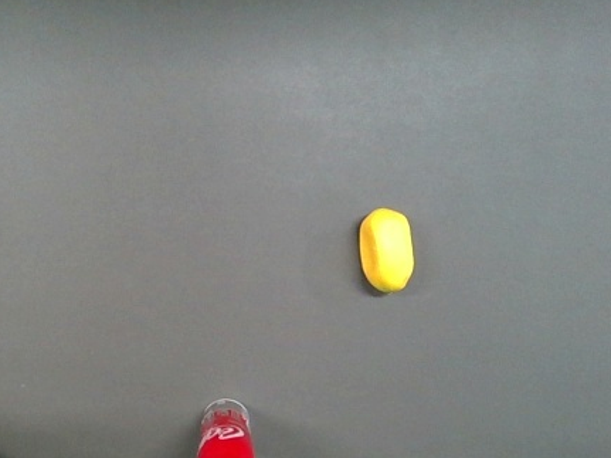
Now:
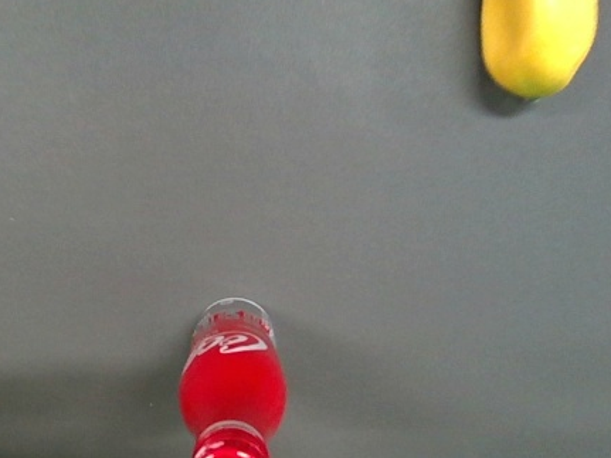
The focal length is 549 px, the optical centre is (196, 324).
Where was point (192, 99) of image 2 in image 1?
[199, 287]
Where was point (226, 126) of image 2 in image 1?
[219, 301]
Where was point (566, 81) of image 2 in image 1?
[402, 286]
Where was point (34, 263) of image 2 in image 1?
[104, 378]
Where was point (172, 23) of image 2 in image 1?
[188, 246]
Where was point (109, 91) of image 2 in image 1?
[152, 282]
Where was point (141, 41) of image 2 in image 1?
[170, 255]
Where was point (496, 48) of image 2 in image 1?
[367, 266]
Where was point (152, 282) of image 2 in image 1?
[175, 390]
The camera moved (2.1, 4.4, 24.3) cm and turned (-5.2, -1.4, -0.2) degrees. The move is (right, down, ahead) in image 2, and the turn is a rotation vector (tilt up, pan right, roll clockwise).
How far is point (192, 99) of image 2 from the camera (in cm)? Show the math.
Same point in image 1: (199, 287)
Lens distortion: small
Corrected for the turn = (199, 287) rotated by (5.2, 1.4, 0.2) degrees = (213, 237)
Disparity in y = 237 - 99 = 138 px
Pixels from centre = 237 - 324 = -87 px
Depth = (focal length * move down - pixels from centre * move ahead) / disparity = (549 * 4.4 - (-87) * 24.3) / 138 = (2415.6 - (-2114.1)) / 138 = 4529.7 / 138 = 32.8 cm
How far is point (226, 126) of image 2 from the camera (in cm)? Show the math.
Same point in image 1: (219, 301)
Lens distortion: small
Corrected for the turn = (219, 301) rotated by (5.2, 1.4, 0.2) degrees = (233, 251)
Disparity in y = 251 - 126 = 125 px
Pixels from centre = 251 - 324 = -73 px
Depth = (focal length * move down - pixels from centre * move ahead) / disparity = (549 * 4.4 - (-73) * 24.3) / 125 = (2415.6 - (-1773.9)) / 125 = 4189.5 / 125 = 33.5 cm
